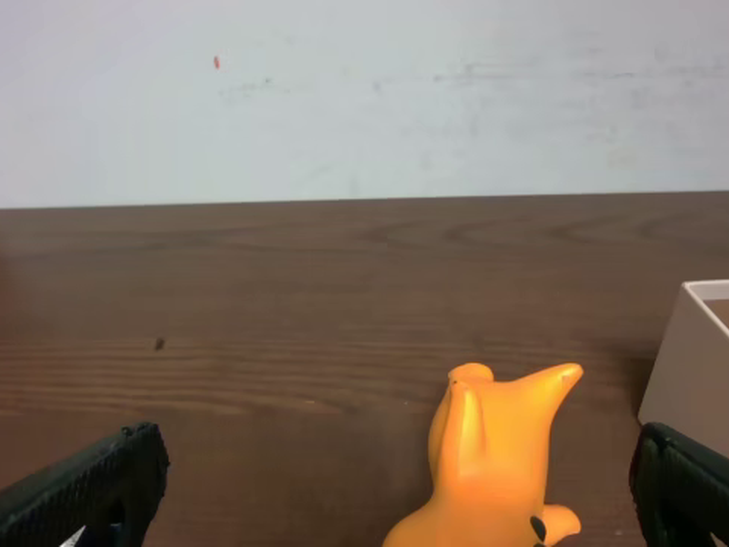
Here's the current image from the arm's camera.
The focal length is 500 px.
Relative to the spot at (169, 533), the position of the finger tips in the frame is higher.
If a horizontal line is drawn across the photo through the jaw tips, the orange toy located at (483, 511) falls below it.
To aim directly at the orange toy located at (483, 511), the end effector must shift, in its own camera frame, down.
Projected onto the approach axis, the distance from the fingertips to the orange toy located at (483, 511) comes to 2.4 inches.
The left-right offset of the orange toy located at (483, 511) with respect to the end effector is 1.4 inches to the right.
